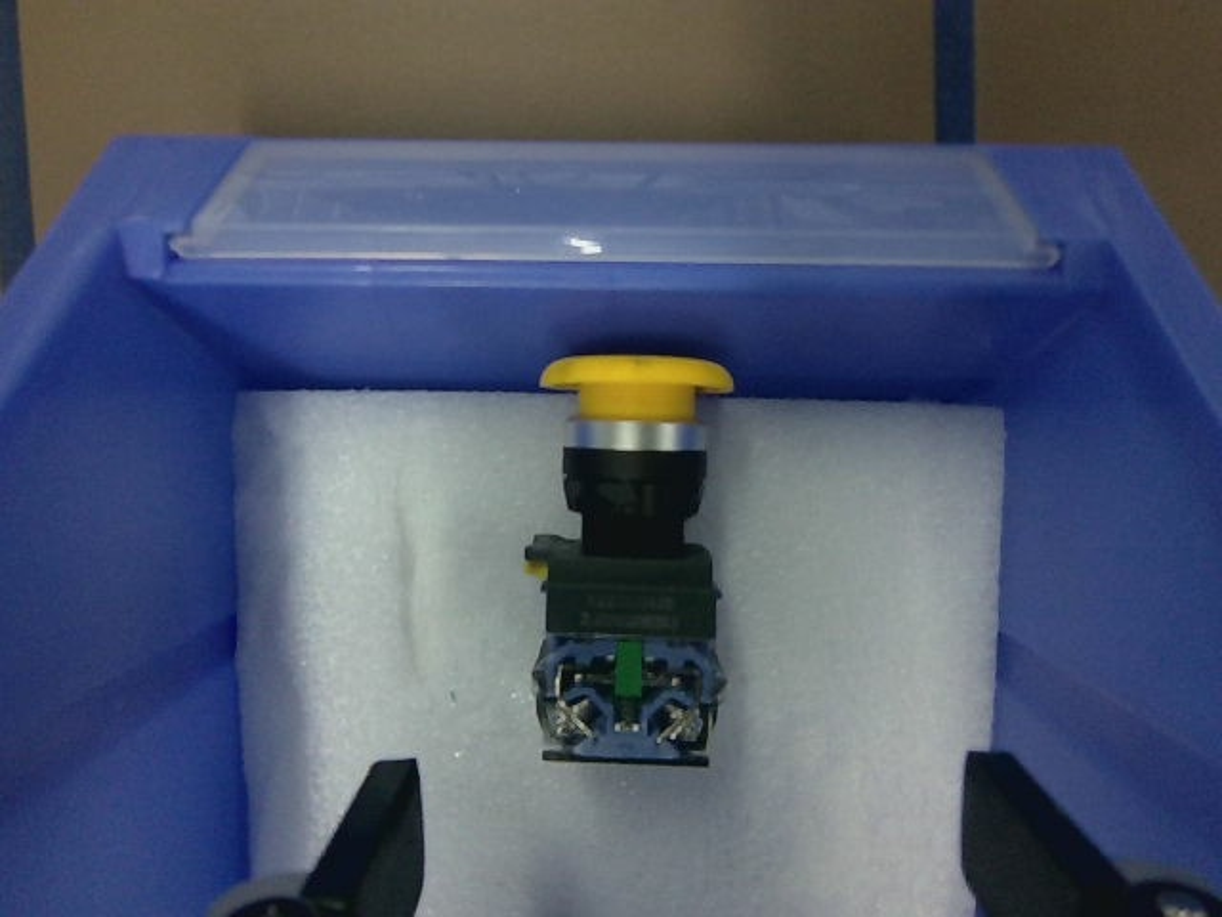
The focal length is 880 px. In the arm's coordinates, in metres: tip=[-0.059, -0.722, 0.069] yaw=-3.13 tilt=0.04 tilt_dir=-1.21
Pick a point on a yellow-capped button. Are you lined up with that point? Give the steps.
Yellow-capped button: at (631, 575)
Spot straight below the gripper: (676, 724)
Error right in the image ≈ -0.009 m
Error up in the image ≈ 0.031 m
Image right, in the arm's axes = (cos(yaw), sin(yaw)) = (cos(-3.13), sin(-3.13)) = (-1.000, -0.012)
Image up, in the arm's axes = (-sin(yaw), cos(yaw)) = (0.012, -1.000)
Move = error right × image right + error up × image up = -0.009 × (-1.000, -0.012) + 0.031 × (0.012, -1.000) = (0.009, -0.031) m
New position = tip + move = (-0.059, -0.722) + (0.009, -0.031) = (-0.050, -0.753) m
Length of the move = √(0.009² + (-0.031)²) = 0.032 m
Lined up (within 0.02 m)? 0.032 ≥ 0.02, so no
